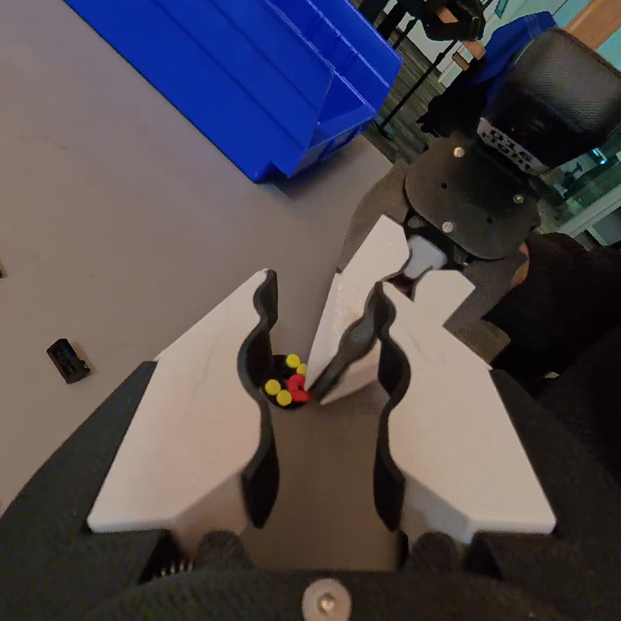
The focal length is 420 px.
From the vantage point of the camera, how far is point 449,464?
2.75 inches

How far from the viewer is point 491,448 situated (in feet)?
0.24

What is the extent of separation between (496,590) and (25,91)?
30.2cm

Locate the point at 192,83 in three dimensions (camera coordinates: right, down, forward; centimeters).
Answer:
(-8.0, -15.7, 29.9)

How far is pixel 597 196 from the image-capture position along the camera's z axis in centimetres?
451.8

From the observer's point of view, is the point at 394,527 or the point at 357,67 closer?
the point at 394,527

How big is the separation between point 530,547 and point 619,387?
0.25m

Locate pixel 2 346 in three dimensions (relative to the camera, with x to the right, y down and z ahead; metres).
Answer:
(-0.112, 0.014, 0.161)

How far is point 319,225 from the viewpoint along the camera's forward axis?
0.35 meters

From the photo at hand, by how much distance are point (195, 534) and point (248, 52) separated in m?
0.28

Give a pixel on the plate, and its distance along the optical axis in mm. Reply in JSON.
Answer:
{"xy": [286, 384], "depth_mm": 224}

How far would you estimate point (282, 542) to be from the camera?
0.18 meters

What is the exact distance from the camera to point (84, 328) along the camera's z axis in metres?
0.18

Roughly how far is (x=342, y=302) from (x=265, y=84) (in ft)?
0.52

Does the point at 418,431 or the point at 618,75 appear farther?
the point at 618,75

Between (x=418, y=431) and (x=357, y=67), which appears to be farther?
(x=357, y=67)

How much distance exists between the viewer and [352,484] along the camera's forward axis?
216 millimetres

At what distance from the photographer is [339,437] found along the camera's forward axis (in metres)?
0.23
